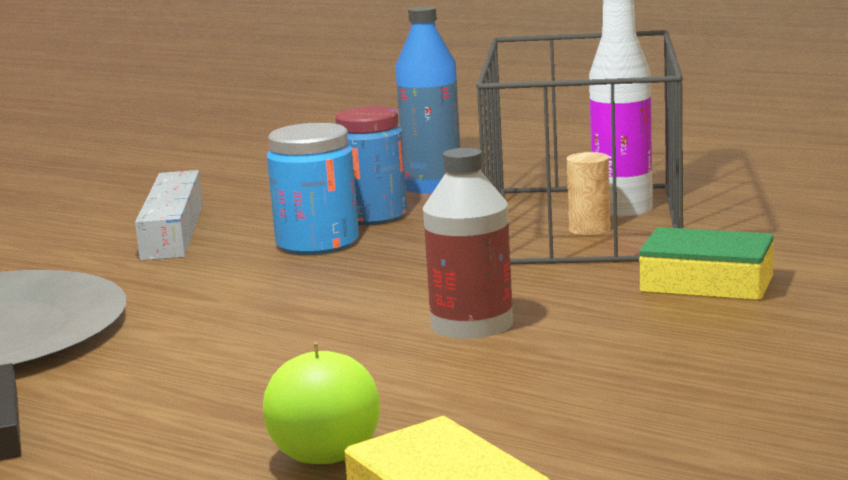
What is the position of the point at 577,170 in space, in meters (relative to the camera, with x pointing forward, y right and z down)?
(1.342, 0.145, -0.066)

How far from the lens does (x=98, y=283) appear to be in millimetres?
1267

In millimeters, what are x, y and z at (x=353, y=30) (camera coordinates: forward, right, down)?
(2636, -131, -390)

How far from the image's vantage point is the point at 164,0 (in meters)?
3.219

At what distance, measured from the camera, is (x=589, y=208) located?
53.14 inches

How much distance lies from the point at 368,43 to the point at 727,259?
141.9 cm

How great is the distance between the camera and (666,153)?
1.479 metres

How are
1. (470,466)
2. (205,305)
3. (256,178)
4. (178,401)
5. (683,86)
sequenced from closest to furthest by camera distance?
(470,466) < (178,401) < (205,305) < (256,178) < (683,86)

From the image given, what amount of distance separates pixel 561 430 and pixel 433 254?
0.713ft

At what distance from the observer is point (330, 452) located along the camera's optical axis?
35.39 inches

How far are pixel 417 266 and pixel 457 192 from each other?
213 millimetres

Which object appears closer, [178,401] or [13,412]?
[13,412]

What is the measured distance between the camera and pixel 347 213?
1352 mm

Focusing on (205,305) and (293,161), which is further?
(293,161)

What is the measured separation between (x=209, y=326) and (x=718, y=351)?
16.47 inches

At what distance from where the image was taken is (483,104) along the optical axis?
1.291 meters

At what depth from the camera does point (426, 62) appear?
1.493 metres
